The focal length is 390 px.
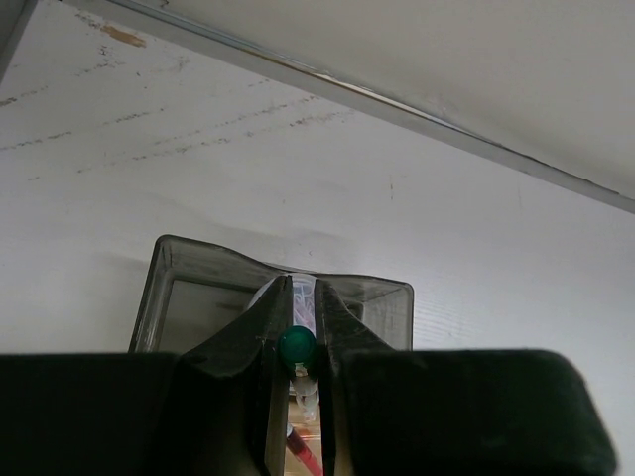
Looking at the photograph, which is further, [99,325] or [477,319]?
[477,319]

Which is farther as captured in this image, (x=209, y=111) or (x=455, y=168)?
(x=455, y=168)

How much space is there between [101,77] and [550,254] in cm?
41.9

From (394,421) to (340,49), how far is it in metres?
0.348

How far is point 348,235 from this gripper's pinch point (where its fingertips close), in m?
0.166

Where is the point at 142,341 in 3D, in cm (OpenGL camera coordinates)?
(-8.8, -4.8, -19.0)

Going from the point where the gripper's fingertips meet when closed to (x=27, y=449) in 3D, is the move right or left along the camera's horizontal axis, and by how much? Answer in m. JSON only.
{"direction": "left", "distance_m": 0.016}

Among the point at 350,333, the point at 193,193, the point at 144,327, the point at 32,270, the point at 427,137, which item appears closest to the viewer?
the point at 350,333

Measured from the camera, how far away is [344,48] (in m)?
0.327

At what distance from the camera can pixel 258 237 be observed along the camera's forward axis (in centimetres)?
28.6

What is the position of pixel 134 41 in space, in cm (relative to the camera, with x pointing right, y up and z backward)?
(-13.7, 15.0, -28.4)

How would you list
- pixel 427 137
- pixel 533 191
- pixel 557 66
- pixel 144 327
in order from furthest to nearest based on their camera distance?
pixel 533 191 > pixel 427 137 > pixel 557 66 > pixel 144 327

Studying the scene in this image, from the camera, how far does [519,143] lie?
0.404m

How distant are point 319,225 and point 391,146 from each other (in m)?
0.103

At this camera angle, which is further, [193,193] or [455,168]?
[455,168]

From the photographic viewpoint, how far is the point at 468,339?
0.332 meters

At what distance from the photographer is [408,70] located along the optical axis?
0.339m

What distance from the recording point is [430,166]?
0.354m

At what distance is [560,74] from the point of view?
31.1 centimetres

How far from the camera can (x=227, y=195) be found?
285 mm

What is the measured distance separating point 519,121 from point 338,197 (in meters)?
0.206

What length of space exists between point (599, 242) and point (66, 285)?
49.0 cm

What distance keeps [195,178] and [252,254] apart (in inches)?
2.67

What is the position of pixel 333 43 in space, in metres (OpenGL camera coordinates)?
(0.011, 0.169, -0.325)

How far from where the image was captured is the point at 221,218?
0.280m

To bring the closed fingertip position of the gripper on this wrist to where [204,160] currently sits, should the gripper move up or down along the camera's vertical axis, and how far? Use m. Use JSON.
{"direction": "up", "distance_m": 0.077}

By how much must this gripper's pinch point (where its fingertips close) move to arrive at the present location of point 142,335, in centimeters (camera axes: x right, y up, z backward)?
(-8.1, -2.9, -3.9)
